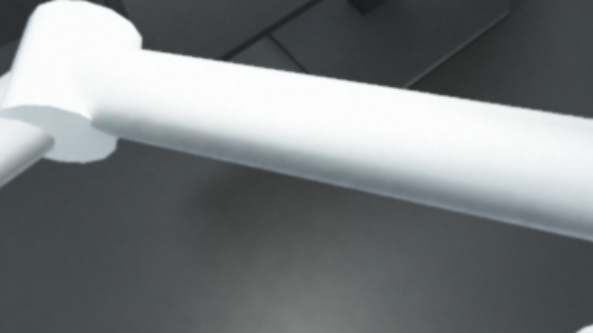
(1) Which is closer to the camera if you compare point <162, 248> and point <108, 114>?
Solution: Point <108, 114>
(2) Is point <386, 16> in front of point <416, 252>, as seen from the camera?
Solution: No
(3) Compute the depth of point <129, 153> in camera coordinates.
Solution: 79 cm
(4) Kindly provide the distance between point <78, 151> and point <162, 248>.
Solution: 23 cm
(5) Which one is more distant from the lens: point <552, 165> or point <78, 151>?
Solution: Point <78, 151>
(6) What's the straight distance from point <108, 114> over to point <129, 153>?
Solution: 32 cm
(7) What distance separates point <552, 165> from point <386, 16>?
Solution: 52 cm
